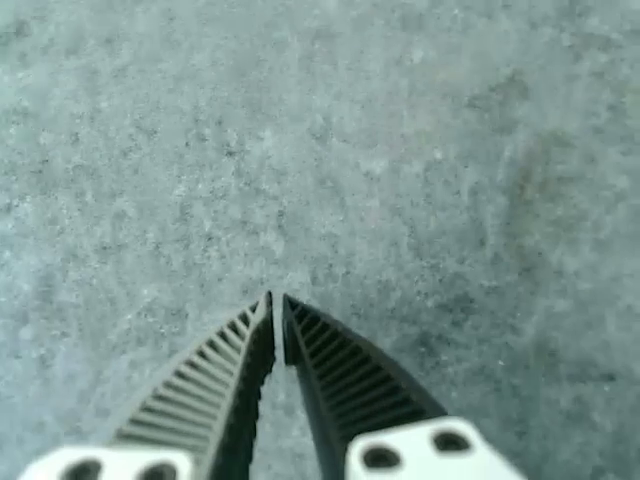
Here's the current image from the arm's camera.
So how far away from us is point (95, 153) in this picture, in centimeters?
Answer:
In this image, the depth of point (95, 153) is roughly 15.7 centimeters.
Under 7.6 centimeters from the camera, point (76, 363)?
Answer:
nope
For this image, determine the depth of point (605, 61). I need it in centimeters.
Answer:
In camera coordinates, point (605, 61) has a depth of 16.0 centimeters.
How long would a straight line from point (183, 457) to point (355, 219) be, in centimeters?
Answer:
A straight line from point (183, 457) to point (355, 219) would be 9.2 centimeters long.
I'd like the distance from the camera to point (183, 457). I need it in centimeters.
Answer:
The camera is separated from point (183, 457) by 6.8 centimeters.
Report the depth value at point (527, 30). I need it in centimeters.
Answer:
Point (527, 30) appears at a camera distance of 16.1 centimeters.
